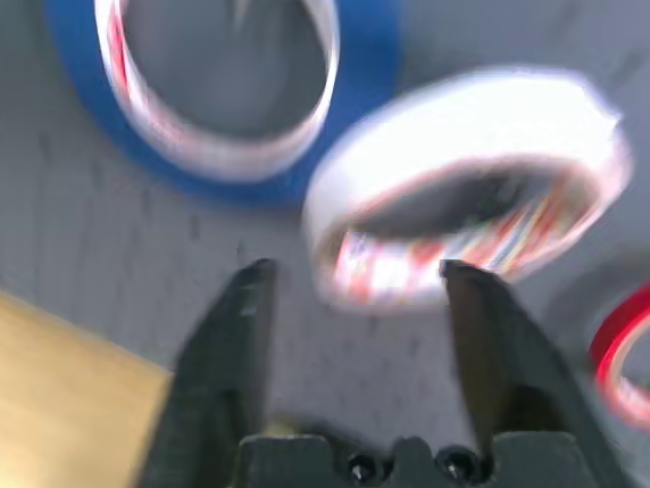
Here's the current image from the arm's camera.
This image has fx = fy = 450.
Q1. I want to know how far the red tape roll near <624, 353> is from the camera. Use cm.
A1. In this image, the depth of the red tape roll near <624, 353> is roughly 18.4 centimeters.

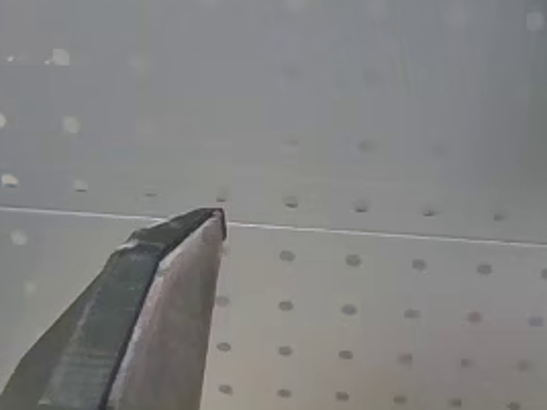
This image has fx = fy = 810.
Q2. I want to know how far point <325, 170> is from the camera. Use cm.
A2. In this image, the depth of point <325, 170> is roughly 27.5 centimeters.

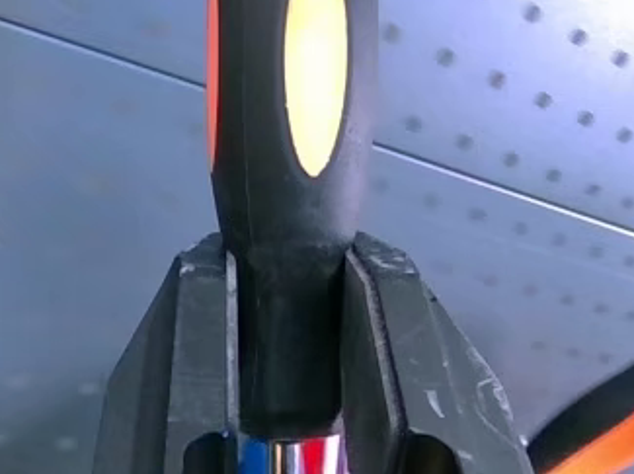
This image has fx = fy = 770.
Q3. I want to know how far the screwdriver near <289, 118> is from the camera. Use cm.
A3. In this image, the depth of the screwdriver near <289, 118> is roughly 11.0 centimeters.

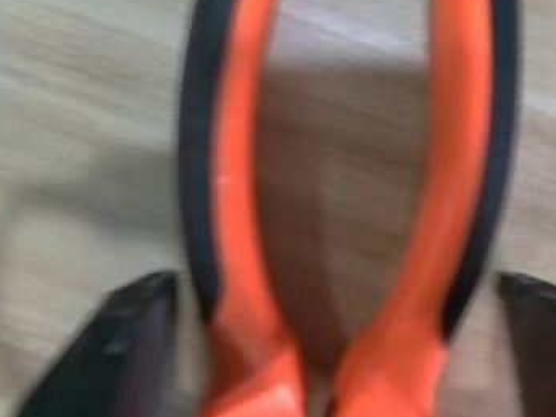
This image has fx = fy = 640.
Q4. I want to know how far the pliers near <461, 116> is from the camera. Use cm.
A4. In this image, the depth of the pliers near <461, 116> is roughly 10.3 centimeters.

